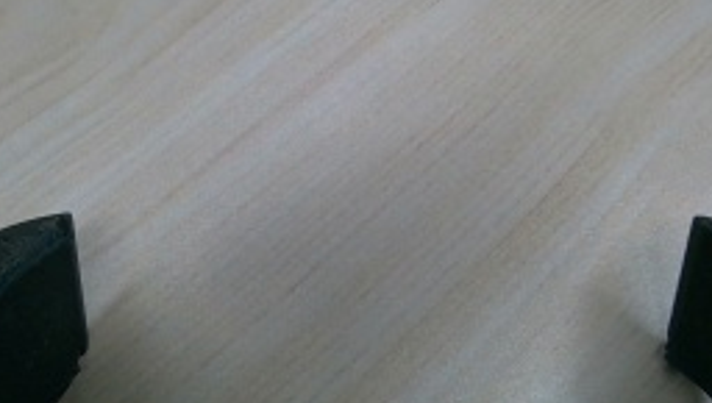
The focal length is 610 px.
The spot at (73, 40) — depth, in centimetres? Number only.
12.5
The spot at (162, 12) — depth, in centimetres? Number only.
13.0
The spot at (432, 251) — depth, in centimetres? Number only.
11.0
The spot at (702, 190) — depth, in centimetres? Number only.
11.8
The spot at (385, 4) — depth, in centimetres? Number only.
13.4
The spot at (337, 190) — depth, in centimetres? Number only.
11.4
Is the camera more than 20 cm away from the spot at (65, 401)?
no
